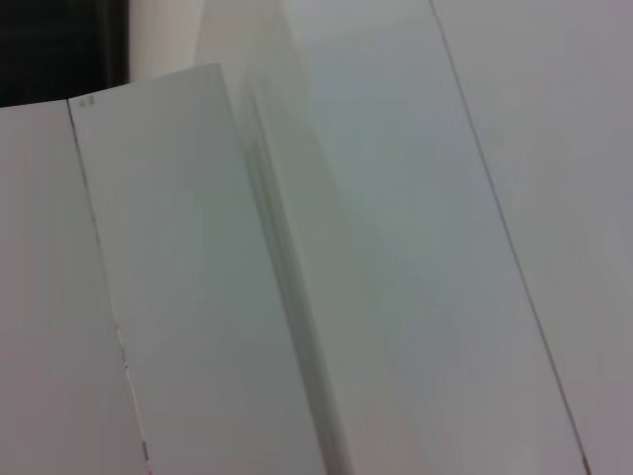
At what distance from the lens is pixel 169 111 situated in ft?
4.40

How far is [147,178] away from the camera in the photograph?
4.323ft

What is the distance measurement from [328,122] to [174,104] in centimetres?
55.8

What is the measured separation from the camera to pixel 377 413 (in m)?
0.99

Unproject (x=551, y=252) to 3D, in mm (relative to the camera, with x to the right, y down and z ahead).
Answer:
(202, 12, 533)

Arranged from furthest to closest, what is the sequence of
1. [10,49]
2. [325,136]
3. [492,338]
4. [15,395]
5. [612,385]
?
1. [10,49]
2. [15,395]
3. [325,136]
4. [492,338]
5. [612,385]

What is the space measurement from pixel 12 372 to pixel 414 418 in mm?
820

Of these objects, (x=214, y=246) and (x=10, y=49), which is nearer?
(x=214, y=246)

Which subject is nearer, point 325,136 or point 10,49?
point 325,136

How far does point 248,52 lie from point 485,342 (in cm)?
81.7

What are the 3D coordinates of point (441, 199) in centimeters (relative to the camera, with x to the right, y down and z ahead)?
(13.3, -4.5, 67.4)

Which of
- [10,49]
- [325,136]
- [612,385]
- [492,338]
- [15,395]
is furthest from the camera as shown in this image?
[10,49]

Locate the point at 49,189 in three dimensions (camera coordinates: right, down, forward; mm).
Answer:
(-578, -106, 1280)

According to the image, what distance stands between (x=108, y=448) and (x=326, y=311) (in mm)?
532

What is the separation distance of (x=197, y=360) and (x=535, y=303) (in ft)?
2.85

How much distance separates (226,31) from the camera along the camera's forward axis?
133.8 centimetres

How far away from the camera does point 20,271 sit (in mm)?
1236

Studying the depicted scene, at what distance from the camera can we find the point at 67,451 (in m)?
1.19

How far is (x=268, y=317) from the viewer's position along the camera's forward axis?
1306mm

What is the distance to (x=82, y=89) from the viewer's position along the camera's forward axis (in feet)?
11.49

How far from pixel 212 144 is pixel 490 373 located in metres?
0.88

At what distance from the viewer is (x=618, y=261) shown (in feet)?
1.54

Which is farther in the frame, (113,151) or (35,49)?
(35,49)
